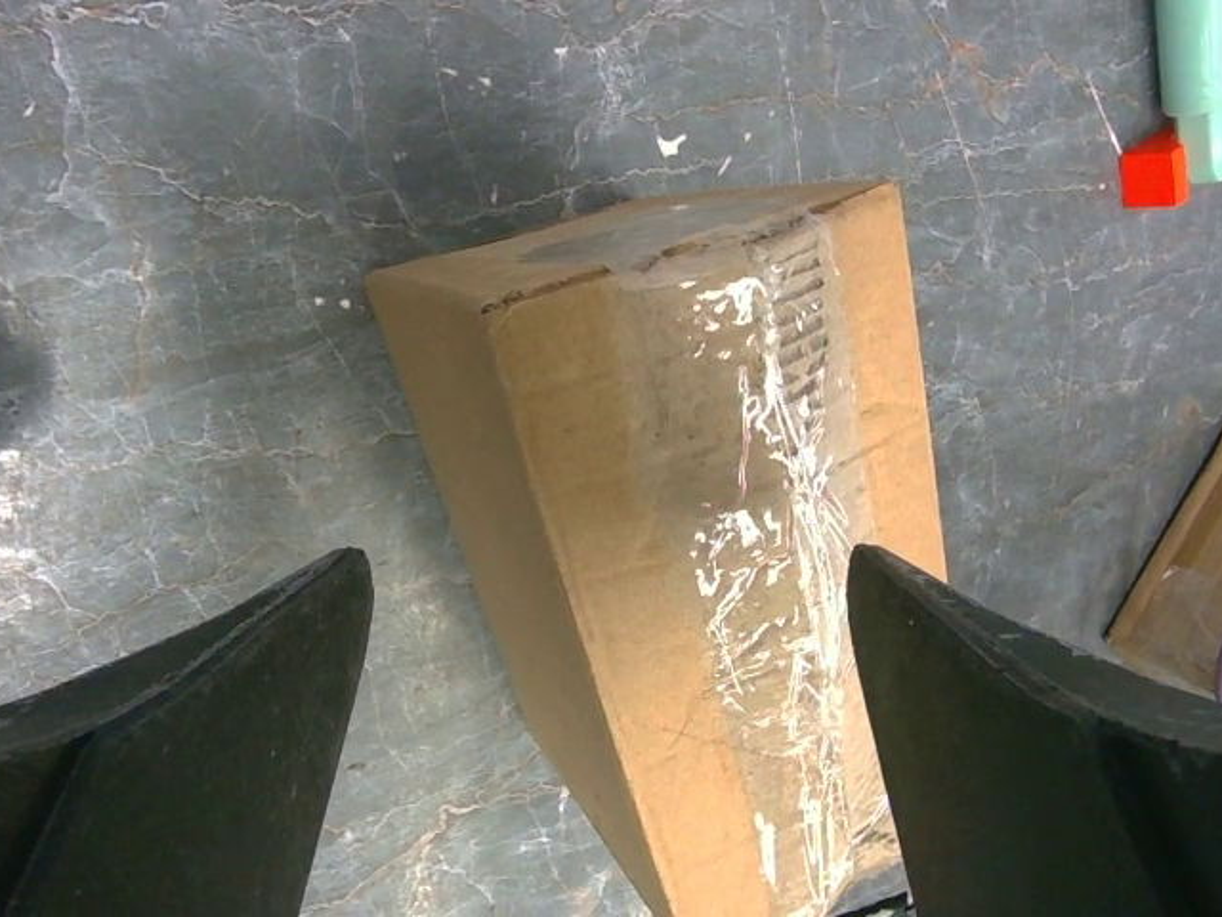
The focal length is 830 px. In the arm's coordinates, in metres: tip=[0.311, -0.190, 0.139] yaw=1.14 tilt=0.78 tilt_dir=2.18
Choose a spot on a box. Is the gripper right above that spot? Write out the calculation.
Box: pixel (655, 354)
Going straight down, the gripper lands at: (587, 551)
Error right in the picture ≈ 0.011 m
Error up in the picture ≈ 0.037 m
Picture right, in the arm's axes = (cos(yaw), sin(yaw)) = (cos(1.14), sin(1.14)) = (0.418, 0.909)
Picture up, in the arm's axes = (-sin(yaw), cos(yaw)) = (-0.909, 0.418)
Move = error right × picture right + error up × picture up = 0.011 × (0.418, 0.909) + 0.037 × (-0.909, 0.418) = (-0.029, 0.025) m
Goal = tip + move = (0.311, -0.190) + (-0.029, 0.025) = (0.282, -0.165) m
Length of the move = √((-0.029)² + 0.025²) = 0.038 m
Lined up (within 0.02 m)? 0.038 ≥ 0.02, so no
